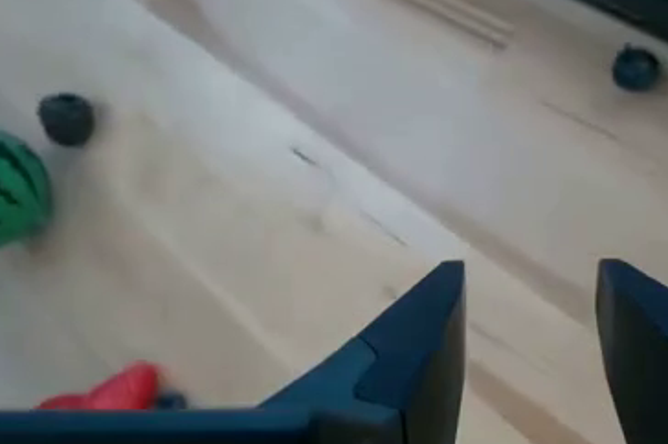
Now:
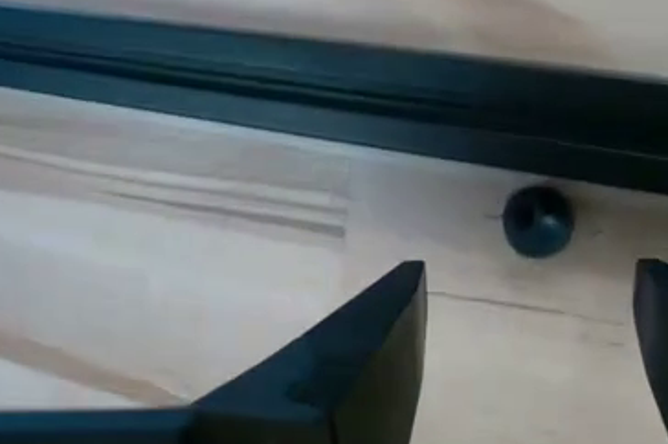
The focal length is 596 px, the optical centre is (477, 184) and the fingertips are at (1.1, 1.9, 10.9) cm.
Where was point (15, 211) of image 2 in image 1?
out of view
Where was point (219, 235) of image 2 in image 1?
[424, 28]
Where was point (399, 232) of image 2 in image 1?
[540, 57]
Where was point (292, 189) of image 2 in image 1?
[484, 12]
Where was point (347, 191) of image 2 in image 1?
[519, 23]
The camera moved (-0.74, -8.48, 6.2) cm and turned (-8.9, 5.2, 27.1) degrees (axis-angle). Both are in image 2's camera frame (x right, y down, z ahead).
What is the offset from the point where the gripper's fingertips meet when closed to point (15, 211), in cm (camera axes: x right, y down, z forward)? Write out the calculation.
Match in image 1: out of view, so can't triangulate
Depth by eye ≈ 17.2 cm
Right of the camera ≈ -13.5 cm
Down from the camera ≈ 0.8 cm
Offset = (right, down, depth) - fingertips = (-13.5, 0.8, 17.2) - (1.1, 1.9, 10.9) = (-14.6, -1.1, 6.3) cm
Between the fingers? no
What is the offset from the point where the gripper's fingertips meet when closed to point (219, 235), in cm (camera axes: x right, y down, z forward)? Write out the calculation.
Match in image 1: (424, 28)
Lens distortion: small
With the camera's turn undone = (424, 28) rotated by (8.9, -5.2, -27.1) degrees = (274, -18)
Disparity in y = -18 - 235 = -253 px
Pixels from centre = -18 - 184 = -202 px
Depth = (focal length * move down - pixels from centre * move ahead) / disparity = (596 * (-8.48) - (-202) * 6.2) / (-253) = (-5054.08 - (-1252.4)) / (-253) = -3801.68 / (-253) = 15.0 cm
Right of the camera = (x - centre x) * depth / focal length = (219 - 477) * 15.0 / 596 = -6.5 cm
Down from the camera = (y - centre y) * depth / focal length = (235 - 184) * 15.0 / 596 = 1.3 cm
Offset = (right, down, depth) - fingertips = (-6.5, 1.3, 15.0) - (1.1, 1.9, 10.9) = (-7.6, -0.6, 4.1) cm
Between the fingers? no
